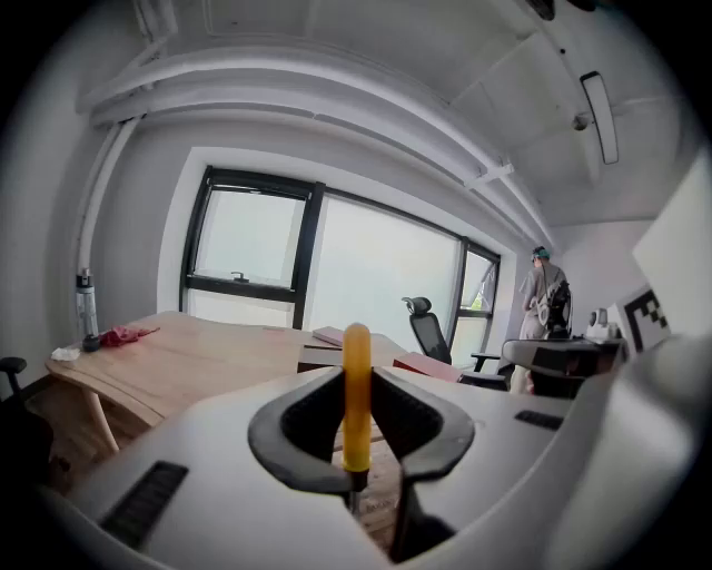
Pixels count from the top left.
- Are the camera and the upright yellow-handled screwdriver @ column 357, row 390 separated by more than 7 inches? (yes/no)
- No.
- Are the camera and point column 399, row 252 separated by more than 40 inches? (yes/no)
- Yes.
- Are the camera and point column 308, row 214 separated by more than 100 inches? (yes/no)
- No.
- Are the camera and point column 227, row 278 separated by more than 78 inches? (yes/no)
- No.
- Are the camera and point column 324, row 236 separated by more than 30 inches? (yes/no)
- Yes.
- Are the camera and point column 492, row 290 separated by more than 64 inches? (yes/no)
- Yes.
